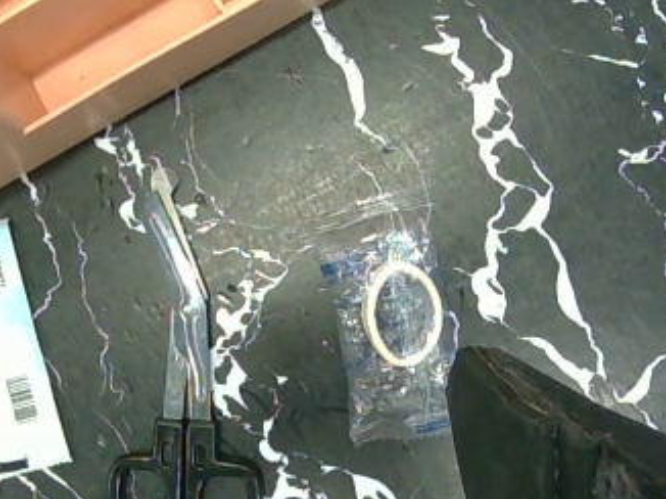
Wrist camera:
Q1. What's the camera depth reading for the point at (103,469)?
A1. 12.4 inches

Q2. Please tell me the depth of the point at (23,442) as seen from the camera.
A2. 12.3 inches

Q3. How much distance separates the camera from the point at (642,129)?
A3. 12.1 inches

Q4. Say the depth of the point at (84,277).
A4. 12.4 inches

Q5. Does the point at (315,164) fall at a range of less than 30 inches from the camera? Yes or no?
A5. yes

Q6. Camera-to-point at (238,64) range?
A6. 12.3 inches

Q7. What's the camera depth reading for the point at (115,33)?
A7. 11.9 inches

